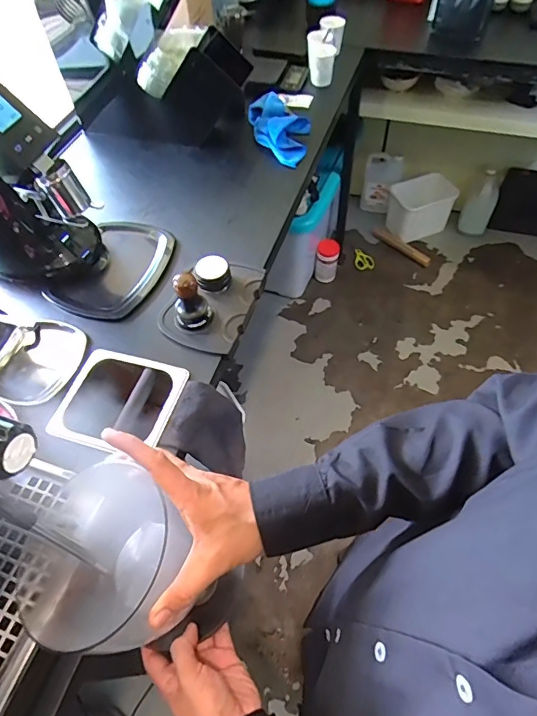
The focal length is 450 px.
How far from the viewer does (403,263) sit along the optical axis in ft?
7.238

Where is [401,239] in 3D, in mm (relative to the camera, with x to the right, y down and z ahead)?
(678, -603, 2289)

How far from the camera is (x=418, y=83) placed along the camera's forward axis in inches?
57.52

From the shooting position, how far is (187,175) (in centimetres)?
101.3

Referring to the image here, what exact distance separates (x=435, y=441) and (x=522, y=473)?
98 mm

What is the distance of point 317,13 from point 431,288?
123.5 centimetres

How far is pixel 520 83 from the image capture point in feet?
4.433

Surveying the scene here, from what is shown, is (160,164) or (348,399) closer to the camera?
(160,164)

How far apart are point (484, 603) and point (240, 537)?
0.192 metres

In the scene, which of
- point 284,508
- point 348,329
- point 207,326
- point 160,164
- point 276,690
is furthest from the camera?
point 348,329

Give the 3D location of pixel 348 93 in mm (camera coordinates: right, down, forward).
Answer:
(261, -863, 1459)

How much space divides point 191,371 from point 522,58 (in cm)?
135.2

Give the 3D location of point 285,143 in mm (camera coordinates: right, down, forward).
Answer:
(40, -498, 1037)

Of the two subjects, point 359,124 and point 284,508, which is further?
point 359,124

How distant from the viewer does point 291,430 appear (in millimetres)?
1685

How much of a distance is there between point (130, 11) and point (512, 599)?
107.5 cm

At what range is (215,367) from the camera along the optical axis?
736 millimetres

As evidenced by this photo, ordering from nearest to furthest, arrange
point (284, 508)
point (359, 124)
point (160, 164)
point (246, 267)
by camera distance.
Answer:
point (284, 508) → point (246, 267) → point (160, 164) → point (359, 124)

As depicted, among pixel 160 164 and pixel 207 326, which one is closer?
pixel 207 326

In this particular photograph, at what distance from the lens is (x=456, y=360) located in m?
1.880

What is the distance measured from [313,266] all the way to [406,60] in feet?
2.885

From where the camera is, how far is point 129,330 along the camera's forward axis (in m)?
0.794

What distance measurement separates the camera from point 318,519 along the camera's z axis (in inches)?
15.36
